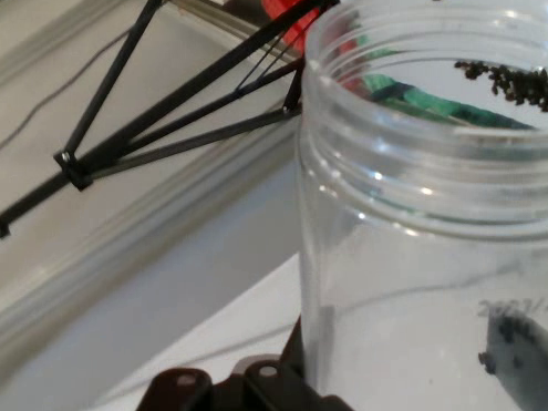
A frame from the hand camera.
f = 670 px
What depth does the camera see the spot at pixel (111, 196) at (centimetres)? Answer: roughly 138.1 centimetres
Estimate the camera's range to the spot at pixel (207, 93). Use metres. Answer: roughly 1.545 metres
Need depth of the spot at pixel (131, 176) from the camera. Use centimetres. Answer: roughly 138.7 centimetres
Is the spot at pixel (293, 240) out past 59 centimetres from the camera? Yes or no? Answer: yes
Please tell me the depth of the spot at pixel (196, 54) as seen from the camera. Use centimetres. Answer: roughly 187.5 centimetres
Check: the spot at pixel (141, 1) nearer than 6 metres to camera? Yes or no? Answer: yes
